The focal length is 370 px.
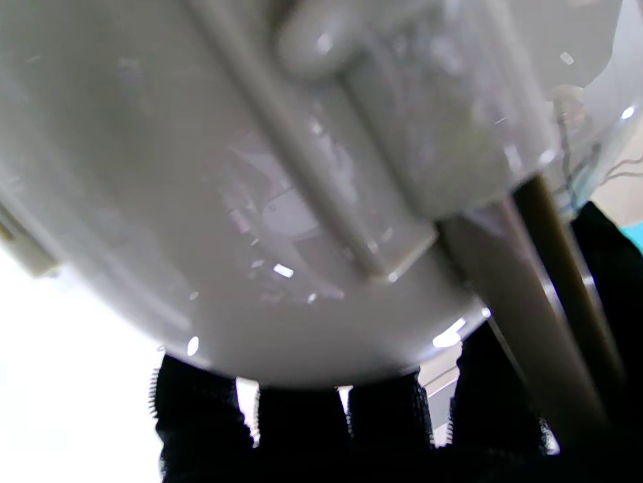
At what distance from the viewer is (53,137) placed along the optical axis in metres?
0.056

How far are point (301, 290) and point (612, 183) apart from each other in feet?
1.558

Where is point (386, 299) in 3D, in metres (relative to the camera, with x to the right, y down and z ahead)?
(0.011, 0.010, 0.062)

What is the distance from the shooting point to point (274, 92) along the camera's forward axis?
0.049 metres

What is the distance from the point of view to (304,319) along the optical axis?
0.208 feet

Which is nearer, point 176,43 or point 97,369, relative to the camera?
point 176,43

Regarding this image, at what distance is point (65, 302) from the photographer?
39.5 cm

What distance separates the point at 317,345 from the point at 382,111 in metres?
0.041

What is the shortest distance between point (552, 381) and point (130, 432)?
490 mm

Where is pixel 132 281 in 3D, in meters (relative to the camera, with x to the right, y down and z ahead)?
(-0.031, 0.007, 0.063)

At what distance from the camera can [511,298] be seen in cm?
5.5

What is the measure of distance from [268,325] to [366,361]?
1.9 centimetres

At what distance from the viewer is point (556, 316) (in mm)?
53

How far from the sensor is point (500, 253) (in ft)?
0.174

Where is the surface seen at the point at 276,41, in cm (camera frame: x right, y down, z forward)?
(-0.6, -2.6, 4.8)

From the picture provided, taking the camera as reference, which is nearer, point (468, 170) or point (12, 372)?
point (468, 170)

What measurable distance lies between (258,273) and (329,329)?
16 millimetres

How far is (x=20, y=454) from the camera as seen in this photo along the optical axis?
0.429 metres

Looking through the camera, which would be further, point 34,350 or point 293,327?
point 34,350

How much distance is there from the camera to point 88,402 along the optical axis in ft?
1.369

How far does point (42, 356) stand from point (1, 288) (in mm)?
82
